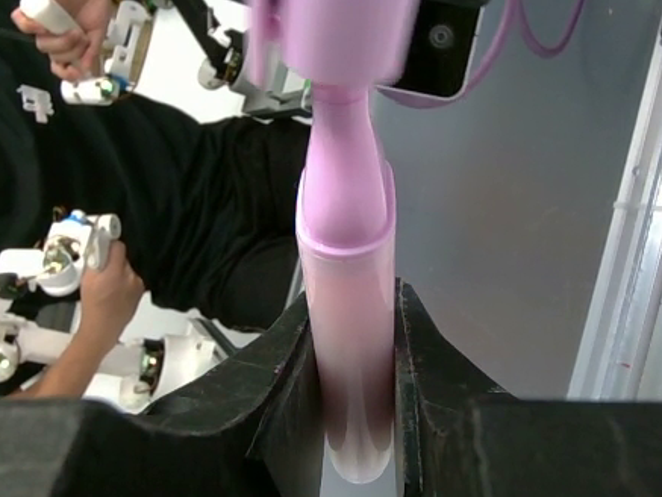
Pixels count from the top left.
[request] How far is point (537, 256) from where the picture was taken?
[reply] Approximately 432 millimetres.
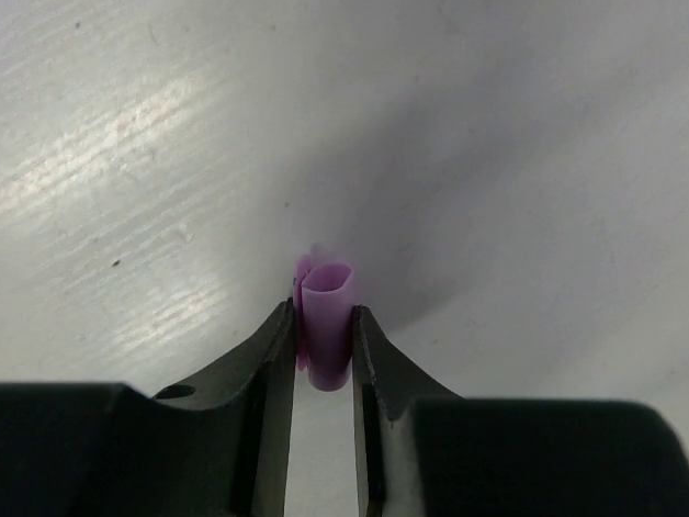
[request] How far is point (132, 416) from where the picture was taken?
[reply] Approximately 40 millimetres.
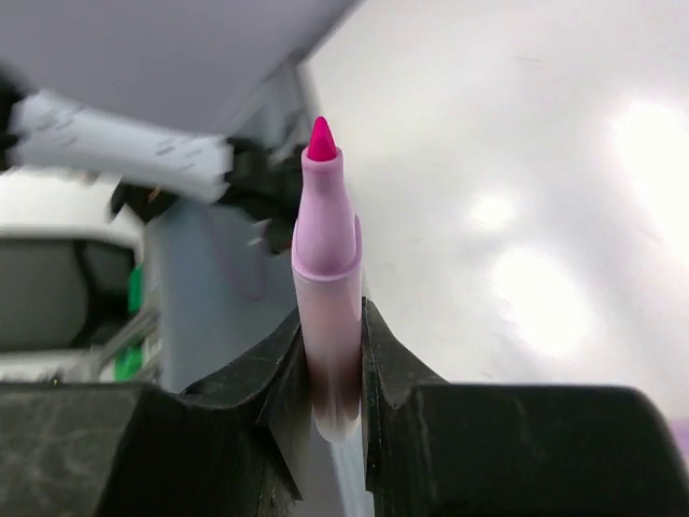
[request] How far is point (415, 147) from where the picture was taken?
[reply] Approximately 508 millimetres.
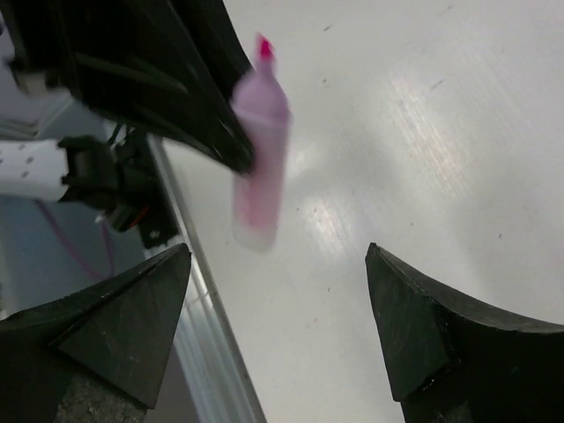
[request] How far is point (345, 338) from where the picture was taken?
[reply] Approximately 415 millimetres.
